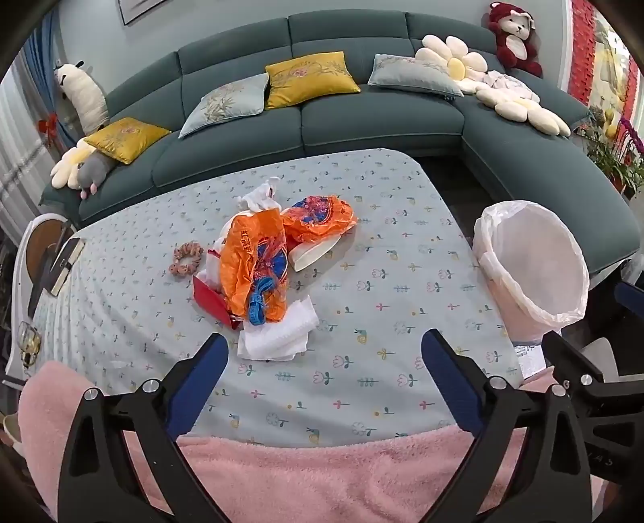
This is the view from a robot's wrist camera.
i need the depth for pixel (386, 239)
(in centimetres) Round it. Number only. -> 38
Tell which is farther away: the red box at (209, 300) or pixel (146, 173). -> pixel (146, 173)
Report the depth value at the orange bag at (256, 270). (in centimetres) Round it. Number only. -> 32
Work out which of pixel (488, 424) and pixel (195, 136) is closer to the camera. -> pixel (488, 424)
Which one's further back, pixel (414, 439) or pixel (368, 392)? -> pixel (368, 392)
